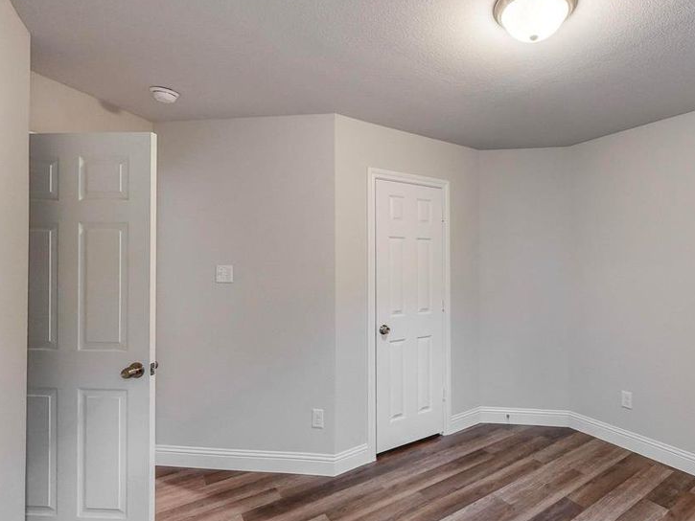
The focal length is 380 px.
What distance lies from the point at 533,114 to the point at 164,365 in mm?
3069

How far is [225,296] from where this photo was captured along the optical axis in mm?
2650

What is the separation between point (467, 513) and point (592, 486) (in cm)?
88

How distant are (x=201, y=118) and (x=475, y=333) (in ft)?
9.07

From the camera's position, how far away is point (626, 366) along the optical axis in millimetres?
2752

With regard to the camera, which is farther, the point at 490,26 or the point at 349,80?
the point at 349,80

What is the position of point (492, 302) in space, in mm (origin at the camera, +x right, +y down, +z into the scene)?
(1298, 372, 3298)

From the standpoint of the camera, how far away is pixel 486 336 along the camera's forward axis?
3.29 m

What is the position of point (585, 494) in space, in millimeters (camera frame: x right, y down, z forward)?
(1431, 1407, 2180)

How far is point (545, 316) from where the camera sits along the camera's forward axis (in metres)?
3.19

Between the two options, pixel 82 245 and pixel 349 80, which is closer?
pixel 82 245

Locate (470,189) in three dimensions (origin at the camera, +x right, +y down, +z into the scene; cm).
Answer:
(109, -63, 328)

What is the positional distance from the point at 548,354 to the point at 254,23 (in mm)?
3204

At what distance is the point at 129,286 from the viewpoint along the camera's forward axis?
5.71 feet

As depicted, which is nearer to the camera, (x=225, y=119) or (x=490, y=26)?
(x=490, y=26)

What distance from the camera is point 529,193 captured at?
3236 mm

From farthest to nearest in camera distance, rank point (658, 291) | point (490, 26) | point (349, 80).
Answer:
point (658, 291) > point (349, 80) > point (490, 26)

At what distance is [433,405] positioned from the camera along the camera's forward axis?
3.03 m

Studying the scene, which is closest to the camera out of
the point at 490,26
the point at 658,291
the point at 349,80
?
the point at 490,26

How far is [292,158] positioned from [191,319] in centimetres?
132

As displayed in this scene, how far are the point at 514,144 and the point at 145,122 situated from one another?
112 inches

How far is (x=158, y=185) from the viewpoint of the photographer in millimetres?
2739

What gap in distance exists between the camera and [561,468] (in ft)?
8.09
